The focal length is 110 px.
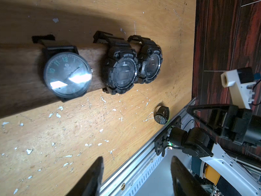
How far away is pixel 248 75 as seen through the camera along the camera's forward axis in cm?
21.5

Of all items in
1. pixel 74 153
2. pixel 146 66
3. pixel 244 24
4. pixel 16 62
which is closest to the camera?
pixel 16 62

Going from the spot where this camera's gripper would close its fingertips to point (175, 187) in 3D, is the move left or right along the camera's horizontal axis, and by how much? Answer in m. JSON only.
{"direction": "right", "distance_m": 0.034}

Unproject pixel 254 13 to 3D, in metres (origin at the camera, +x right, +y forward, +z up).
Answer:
(0.451, 0.382, 0.286)

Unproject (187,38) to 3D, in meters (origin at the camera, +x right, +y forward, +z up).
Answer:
(0.242, 0.455, 0.232)

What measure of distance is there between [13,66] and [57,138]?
140 mm

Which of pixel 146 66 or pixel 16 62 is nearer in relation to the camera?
pixel 16 62

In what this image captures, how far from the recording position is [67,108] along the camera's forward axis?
0.190 meters

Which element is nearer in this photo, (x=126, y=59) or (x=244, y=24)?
(x=126, y=59)

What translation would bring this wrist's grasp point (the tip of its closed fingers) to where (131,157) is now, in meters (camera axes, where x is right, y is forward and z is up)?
(0.000, 0.229, -0.113)

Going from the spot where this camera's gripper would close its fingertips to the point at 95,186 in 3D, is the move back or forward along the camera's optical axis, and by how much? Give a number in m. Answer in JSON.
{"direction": "back", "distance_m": 0.022}

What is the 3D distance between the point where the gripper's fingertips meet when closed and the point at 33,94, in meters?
0.100

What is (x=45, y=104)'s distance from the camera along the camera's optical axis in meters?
0.105

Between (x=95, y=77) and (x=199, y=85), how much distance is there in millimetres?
622

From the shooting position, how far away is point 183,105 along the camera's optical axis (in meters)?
0.526

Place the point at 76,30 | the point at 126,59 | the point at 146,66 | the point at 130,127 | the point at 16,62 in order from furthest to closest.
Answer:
the point at 130,127 > the point at 76,30 > the point at 146,66 > the point at 126,59 > the point at 16,62

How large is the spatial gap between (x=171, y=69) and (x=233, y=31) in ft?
1.019

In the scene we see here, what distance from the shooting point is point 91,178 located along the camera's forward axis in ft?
0.227

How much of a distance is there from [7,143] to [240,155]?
2.842 ft

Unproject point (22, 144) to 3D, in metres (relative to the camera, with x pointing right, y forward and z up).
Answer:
(-0.151, 0.159, -0.061)

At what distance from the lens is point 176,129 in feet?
1.391

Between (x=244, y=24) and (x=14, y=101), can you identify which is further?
(x=244, y=24)

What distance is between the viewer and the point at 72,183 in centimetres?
21.6

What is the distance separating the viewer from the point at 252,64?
42.1 centimetres

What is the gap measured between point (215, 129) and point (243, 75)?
11.9 centimetres

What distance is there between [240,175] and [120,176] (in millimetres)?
360

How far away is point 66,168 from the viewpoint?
20.4 centimetres
